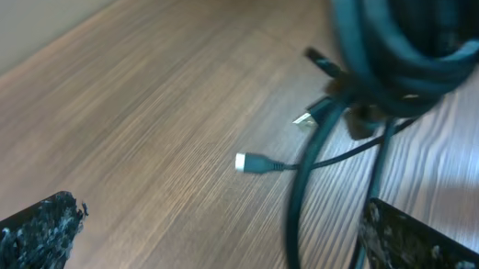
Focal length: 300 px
[INFO] the small plug at <252, 163> ahead of fingertips along the gripper's pointing direction: 26.4cm.
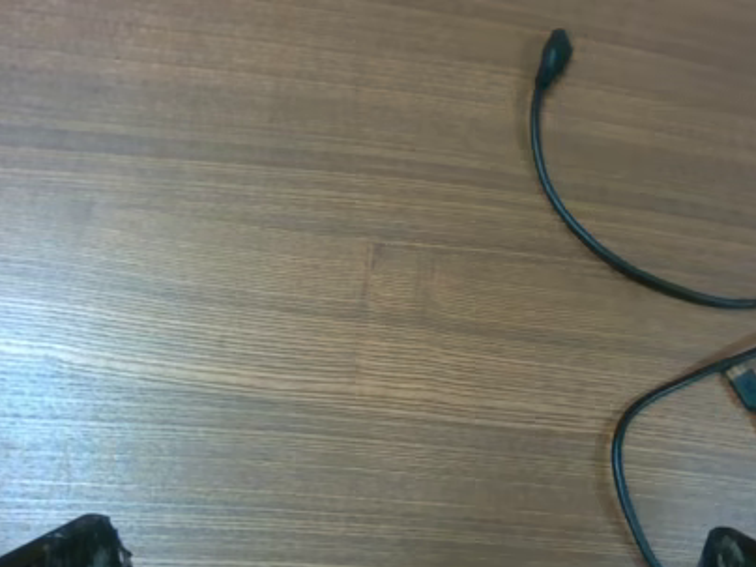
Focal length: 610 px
[INFO] the small black plug at <558, 49> ahead of fingertips along the gripper's pointing direction: 39.1cm.
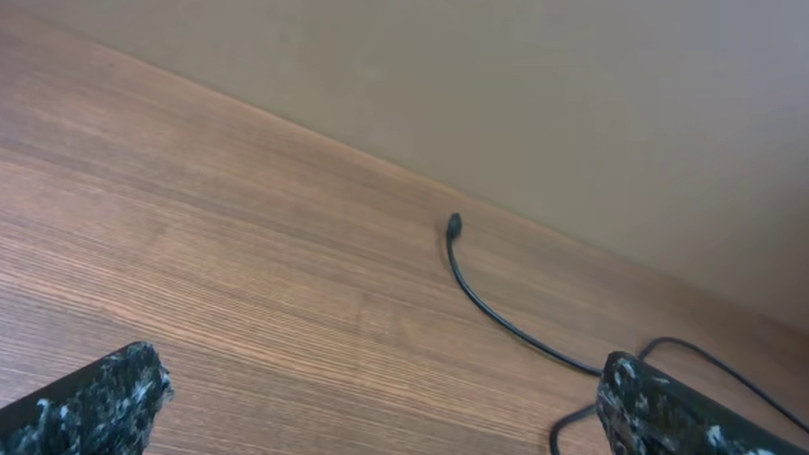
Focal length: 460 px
[INFO] the small black plug ahead of fingertips along the gripper's pointing direction: 39.1cm.
